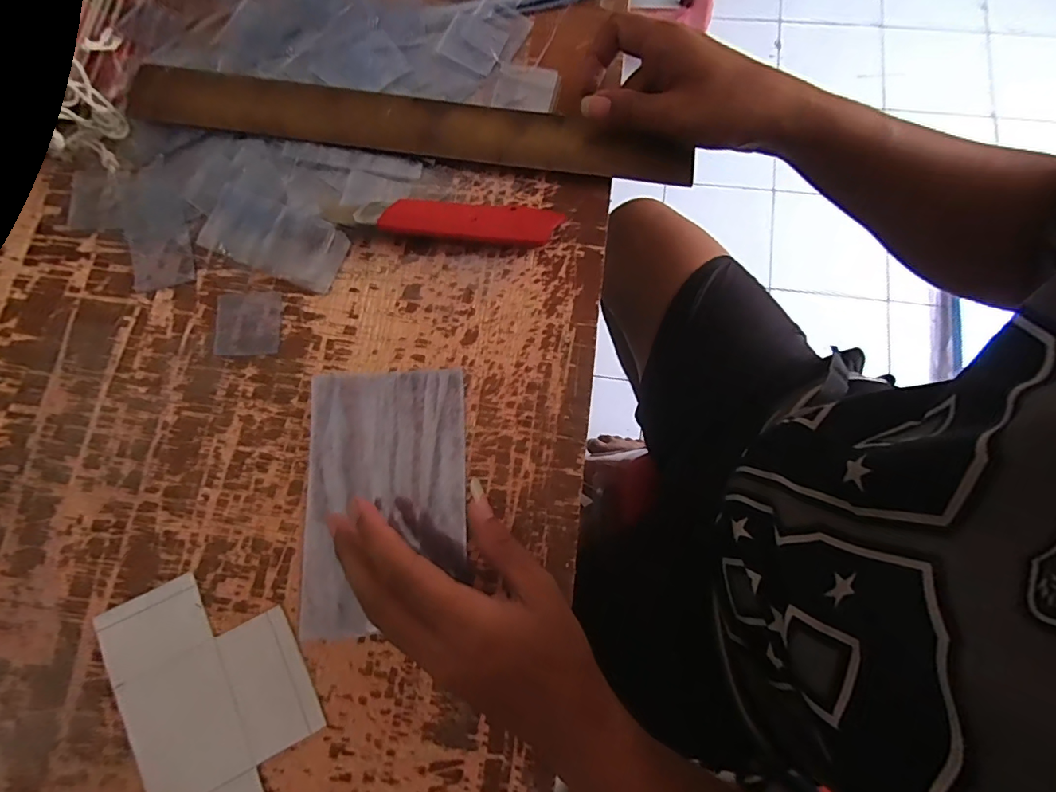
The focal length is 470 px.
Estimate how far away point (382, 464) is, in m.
0.308
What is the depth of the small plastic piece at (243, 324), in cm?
34.2
